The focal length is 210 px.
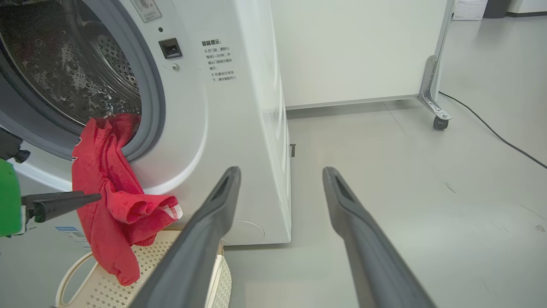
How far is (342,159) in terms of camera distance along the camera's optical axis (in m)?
0.69

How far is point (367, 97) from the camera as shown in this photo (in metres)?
0.82

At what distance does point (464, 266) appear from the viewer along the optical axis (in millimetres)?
389

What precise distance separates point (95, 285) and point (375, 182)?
68.7cm

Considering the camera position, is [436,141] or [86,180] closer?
[86,180]

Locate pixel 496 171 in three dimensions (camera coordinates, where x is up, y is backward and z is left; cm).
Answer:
(-0.5, -54.3, -61.4)

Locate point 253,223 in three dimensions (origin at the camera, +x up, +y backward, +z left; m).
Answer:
(-0.108, -0.423, 0.039)

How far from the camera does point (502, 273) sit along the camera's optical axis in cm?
36.5

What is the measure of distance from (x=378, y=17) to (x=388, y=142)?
1.329ft

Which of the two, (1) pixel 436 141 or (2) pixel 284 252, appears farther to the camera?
(1) pixel 436 141

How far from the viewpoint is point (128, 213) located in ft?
0.96

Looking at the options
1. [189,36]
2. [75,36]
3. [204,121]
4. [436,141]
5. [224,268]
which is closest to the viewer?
[189,36]

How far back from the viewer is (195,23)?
0.657 feet

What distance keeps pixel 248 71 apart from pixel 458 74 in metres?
1.34

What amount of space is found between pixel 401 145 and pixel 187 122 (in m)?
0.68

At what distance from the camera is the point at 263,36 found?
33.8 cm

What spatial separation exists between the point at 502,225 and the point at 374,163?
322mm

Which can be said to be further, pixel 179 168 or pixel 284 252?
pixel 284 252

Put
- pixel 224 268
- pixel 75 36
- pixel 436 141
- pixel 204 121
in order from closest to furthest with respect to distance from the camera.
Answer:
pixel 204 121 < pixel 224 268 < pixel 75 36 < pixel 436 141

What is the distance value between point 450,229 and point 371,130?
0.44m

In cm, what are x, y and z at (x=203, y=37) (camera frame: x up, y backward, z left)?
(13.4, -20.9, 7.0)

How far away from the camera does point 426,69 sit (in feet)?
2.43

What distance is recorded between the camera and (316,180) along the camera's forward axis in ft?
2.10
